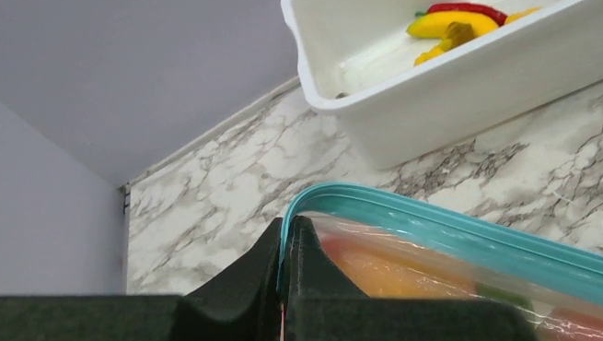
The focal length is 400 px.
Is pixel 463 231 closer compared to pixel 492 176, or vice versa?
pixel 463 231

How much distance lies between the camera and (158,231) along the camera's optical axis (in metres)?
0.62

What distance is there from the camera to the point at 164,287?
547mm

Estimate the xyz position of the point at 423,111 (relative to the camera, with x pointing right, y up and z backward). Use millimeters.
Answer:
(128, 62, -414)

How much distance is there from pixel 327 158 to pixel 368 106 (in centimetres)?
17.2

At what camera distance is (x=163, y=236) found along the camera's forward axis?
0.61 m

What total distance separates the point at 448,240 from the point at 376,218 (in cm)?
3.4

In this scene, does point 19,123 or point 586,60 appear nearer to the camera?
point 586,60

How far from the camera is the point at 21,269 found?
0.49 m

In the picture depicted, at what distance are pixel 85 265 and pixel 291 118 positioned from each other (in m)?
0.38

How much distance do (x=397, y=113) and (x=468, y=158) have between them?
0.374ft

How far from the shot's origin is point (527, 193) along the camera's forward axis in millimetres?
402

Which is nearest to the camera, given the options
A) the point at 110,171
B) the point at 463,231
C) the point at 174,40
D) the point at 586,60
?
the point at 463,231

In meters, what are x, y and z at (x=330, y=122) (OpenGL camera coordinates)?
(0.044, 0.072, -0.600)

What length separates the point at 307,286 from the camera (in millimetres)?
82

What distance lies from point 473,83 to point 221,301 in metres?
0.39

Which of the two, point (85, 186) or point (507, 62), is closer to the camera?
point (507, 62)

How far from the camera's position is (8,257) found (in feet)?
1.59

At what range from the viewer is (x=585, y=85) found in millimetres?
435

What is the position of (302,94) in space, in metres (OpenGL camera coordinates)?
(0.002, 0.127, -0.673)

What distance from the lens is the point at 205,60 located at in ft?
2.17

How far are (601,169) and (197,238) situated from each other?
49.3cm

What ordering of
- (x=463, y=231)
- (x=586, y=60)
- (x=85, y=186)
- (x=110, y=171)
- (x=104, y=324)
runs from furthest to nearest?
1. (x=110, y=171)
2. (x=85, y=186)
3. (x=586, y=60)
4. (x=463, y=231)
5. (x=104, y=324)
